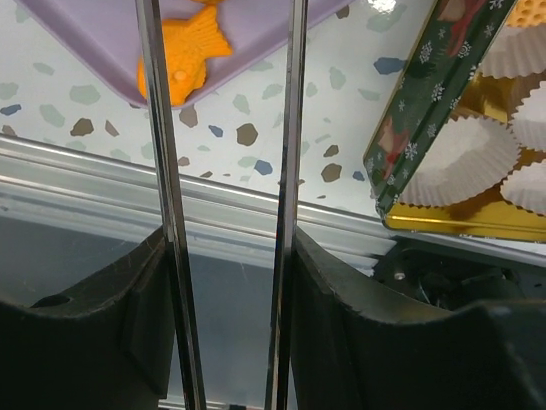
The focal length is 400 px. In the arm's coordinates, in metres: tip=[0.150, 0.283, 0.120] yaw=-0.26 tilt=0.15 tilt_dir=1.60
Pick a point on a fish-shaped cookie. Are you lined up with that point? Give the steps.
Fish-shaped cookie: pixel (192, 51)
Where the gripper would land: (240, 82)
Offset right in the picture: about -0.024 m
Offset up in the picture: about 0.027 m
Picture right, in the arm's axes = (cos(yaw), sin(yaw)) = (cos(-0.26), sin(-0.26)) = (0.966, -0.257)
Picture up, in the arm's axes = (-sin(yaw), cos(yaw)) = (0.257, 0.966)
Move = offset right * picture right + offset up * picture up = -0.024 * (0.966, -0.257) + 0.027 * (0.257, 0.966) = (-0.016, 0.032) m
Goal = tip + move = (0.150, 0.283) + (-0.016, 0.032) = (0.134, 0.315) m
Length of the move = sqrt((-0.016)^2 + 0.032^2) = 0.036 m
Lined up (within 0.02 m)? 0.036 >= 0.02, so no
